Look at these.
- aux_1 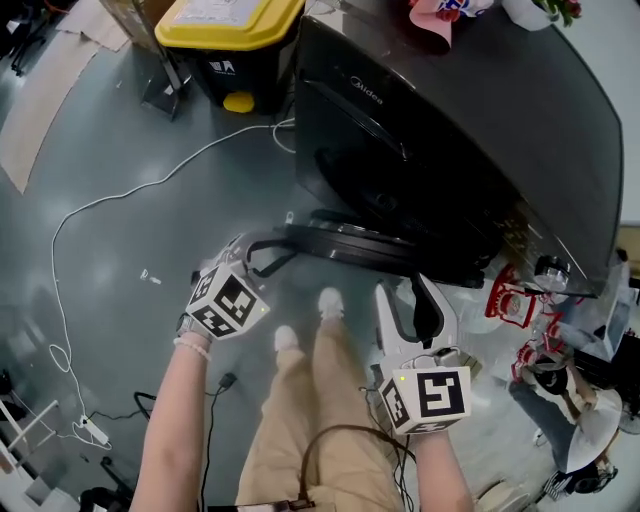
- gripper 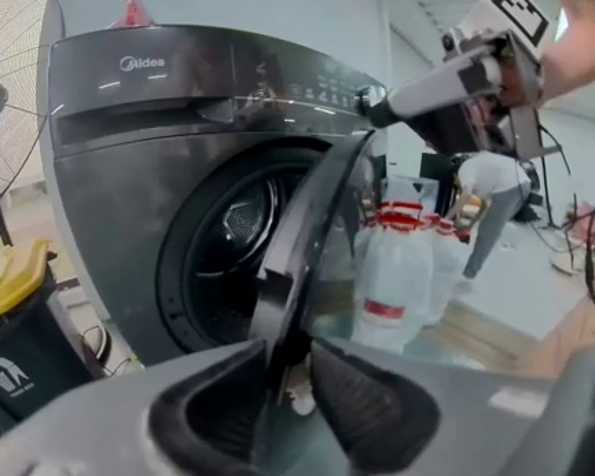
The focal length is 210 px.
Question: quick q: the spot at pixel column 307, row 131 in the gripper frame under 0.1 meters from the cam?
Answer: No

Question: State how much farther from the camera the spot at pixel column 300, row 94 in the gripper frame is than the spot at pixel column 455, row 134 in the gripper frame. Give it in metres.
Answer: 0.095 meters.

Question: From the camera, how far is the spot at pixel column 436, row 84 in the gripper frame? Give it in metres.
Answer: Close to 0.116 meters.

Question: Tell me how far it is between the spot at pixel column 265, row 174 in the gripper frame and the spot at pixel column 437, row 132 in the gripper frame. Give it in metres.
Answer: It comes to 0.202 meters.

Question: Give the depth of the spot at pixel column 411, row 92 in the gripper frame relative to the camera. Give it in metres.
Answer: Its depth is about 0.128 meters.

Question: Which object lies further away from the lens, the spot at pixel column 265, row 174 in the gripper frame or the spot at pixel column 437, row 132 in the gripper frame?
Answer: The spot at pixel column 265, row 174 in the gripper frame, it's more distant.

